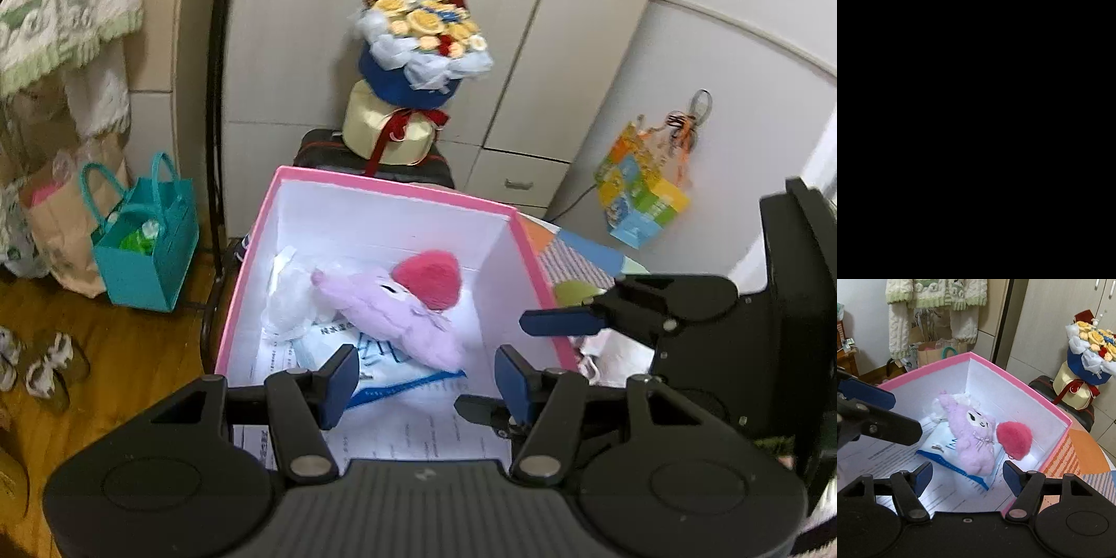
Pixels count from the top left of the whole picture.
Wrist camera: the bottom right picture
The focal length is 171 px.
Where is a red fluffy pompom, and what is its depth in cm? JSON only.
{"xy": [1014, 439], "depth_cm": 25.1}
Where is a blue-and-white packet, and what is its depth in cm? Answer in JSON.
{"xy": [942, 445], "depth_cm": 24.9}
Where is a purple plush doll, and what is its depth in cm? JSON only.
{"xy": [973, 436], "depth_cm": 21.4}
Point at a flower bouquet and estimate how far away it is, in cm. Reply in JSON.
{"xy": [1094, 356], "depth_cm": 38.8}
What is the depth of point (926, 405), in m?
0.286
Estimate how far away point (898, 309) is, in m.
0.636
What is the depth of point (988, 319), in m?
0.932
